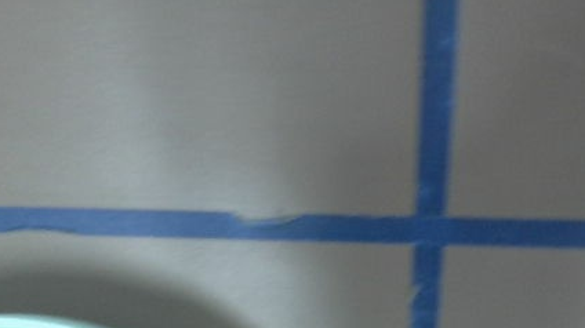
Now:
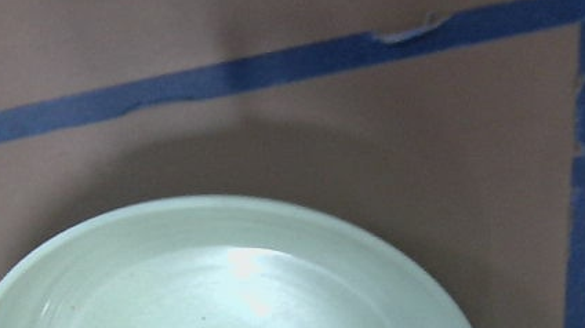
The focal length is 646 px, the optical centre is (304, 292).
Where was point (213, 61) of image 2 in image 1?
[95, 206]
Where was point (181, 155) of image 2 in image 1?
[57, 275]
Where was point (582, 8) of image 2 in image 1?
[417, 233]
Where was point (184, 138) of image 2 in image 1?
[61, 262]
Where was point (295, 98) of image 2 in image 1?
[163, 251]
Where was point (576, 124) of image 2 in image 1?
[408, 325]
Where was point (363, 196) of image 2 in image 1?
out of view
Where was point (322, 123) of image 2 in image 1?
[184, 276]
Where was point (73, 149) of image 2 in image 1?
out of view
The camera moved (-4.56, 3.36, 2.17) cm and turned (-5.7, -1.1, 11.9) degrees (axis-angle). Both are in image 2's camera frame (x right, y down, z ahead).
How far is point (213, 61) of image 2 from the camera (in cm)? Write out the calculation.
In image 1: (95, 206)
Lens distortion: small
With the camera's turn undone = (95, 206) rotated by (5.7, 1.1, -11.9) degrees = (86, 185)
Parallax in x = 86 − 213 = -127 px
Pixels from centre = 86 − 304 = -218 px
Depth = (focal length × move right − pixels from centre × move ahead) / parallax = (646 × (-4.56) − (-218) × 2.17) / (-127) = (-2945.76 − (-473.06)) / (-127) = -2472.7 / (-127) = 19.5 cm
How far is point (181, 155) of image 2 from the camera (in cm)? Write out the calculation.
In image 1: (57, 275)
Lens distortion: small
With the camera's turn undone = (57, 275) rotated by (5.7, 1.1, -11.9) degrees = (65, 261)
Parallax in x = 65 − 181 = -116 px
Pixels from centre = 65 − 304 = -239 px
Depth = (focal length × move right − pixels from centre × move ahead) / parallax = (646 × (-4.56) − (-239) × 2.17) / (-116) = (-2945.76 − (-518.63)) / (-116) = -2427.13 / (-116) = 20.9 cm
